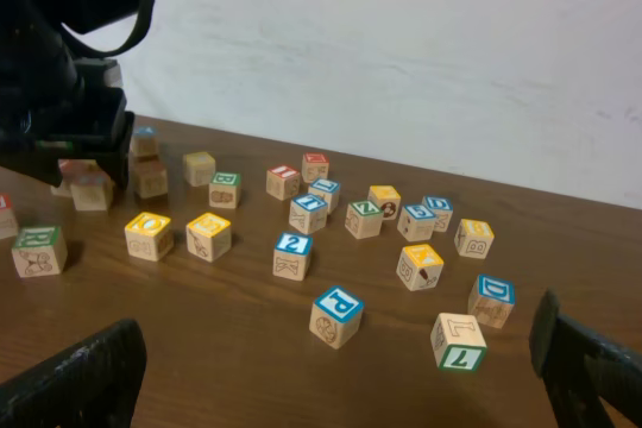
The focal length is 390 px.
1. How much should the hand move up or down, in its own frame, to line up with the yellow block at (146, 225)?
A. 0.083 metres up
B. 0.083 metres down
B
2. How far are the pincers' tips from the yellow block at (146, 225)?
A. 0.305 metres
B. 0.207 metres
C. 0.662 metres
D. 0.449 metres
A
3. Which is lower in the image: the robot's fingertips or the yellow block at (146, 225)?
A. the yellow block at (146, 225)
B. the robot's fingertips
B
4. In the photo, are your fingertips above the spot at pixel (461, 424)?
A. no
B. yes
B
